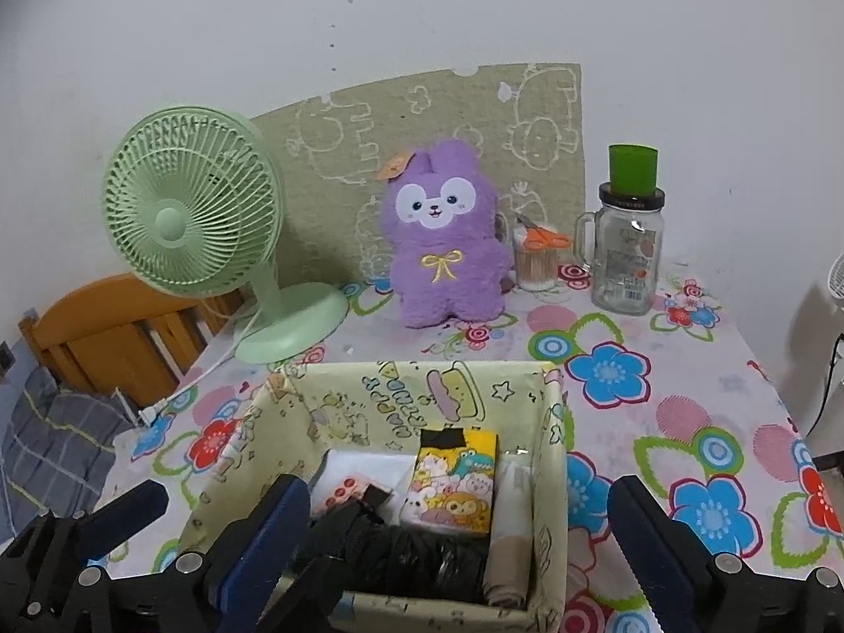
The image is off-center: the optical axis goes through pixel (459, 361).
**Give the position of the cartoon-print pack in the camera frame (x right, y up, z forward), in cm.**
(-0.1, -6.6, 22.4)

**How many cm is the purple plush bunny from the camera along each axis? The axes are x right, y up, z forward; give signed x, y, z.**
(-1.3, 14.0, 40.6)

**Suppose the camera sits at the origin with axes x right, y up, z forward. Where, in cm, is the green desk fan?**
(-24.2, 13.4, 29.4)

**camera frame is x right, y up, z forward. where is the beige roll, in cm?**
(2.3, -9.3, 17.1)

**With the camera at the origin and axes x right, y up, z forward, what are the coordinates of the green cup in cm?**
(17.3, 19.6, 32.6)

